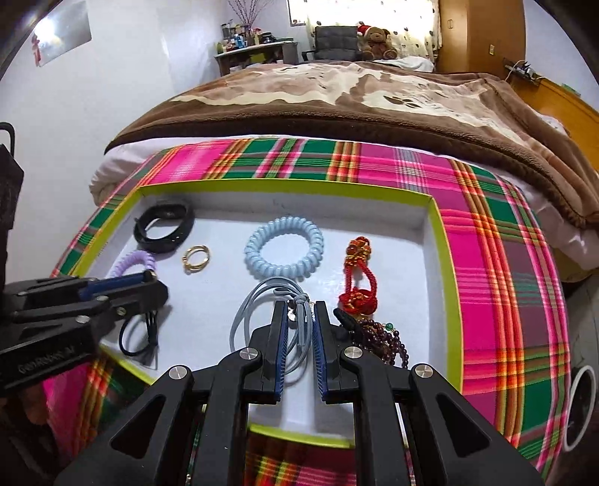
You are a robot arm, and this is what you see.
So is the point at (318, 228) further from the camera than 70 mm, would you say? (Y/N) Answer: Y
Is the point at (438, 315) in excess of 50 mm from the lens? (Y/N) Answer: Y
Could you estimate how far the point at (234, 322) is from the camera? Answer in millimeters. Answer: 129 mm
